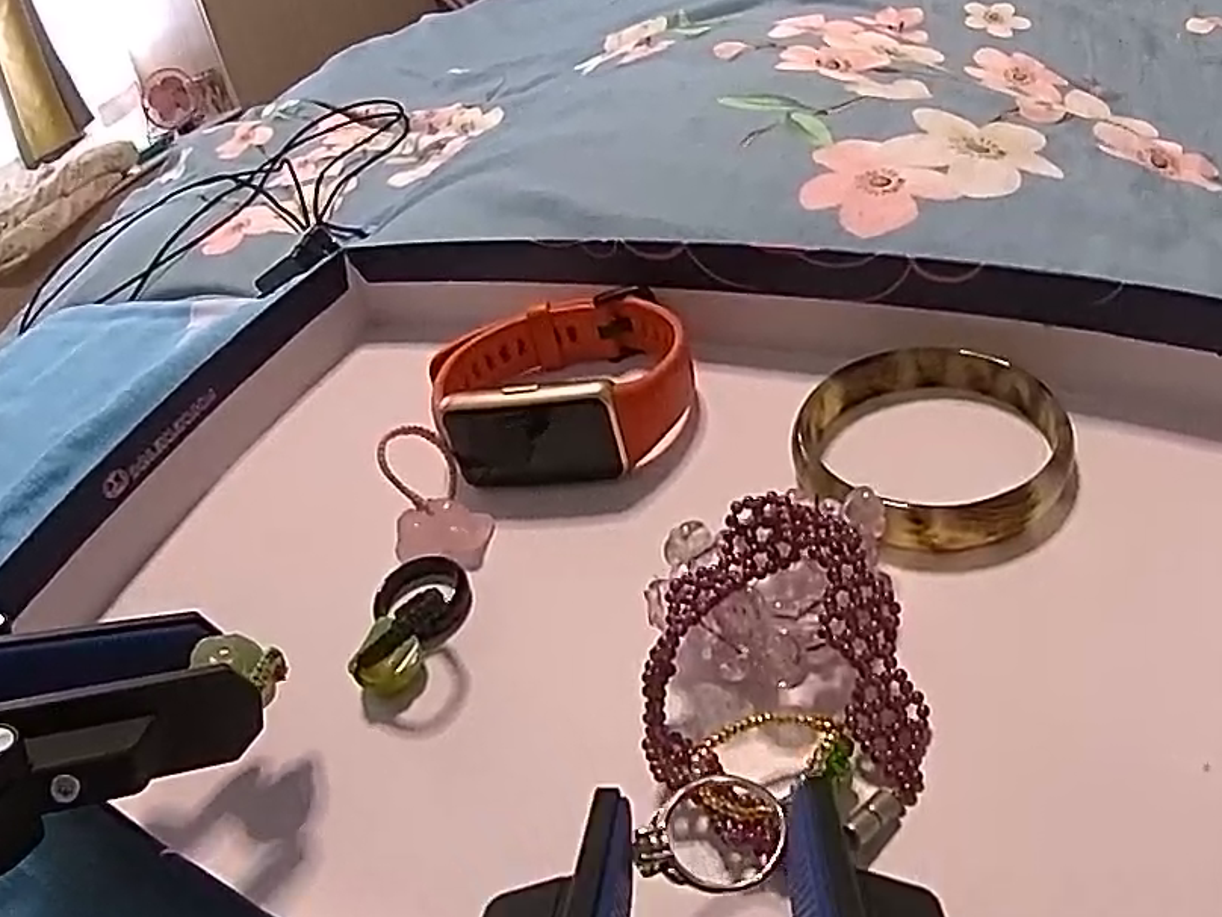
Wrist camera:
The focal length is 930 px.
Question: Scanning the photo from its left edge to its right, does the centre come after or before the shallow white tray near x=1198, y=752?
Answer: Before.

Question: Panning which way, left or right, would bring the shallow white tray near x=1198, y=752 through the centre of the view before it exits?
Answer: Right.

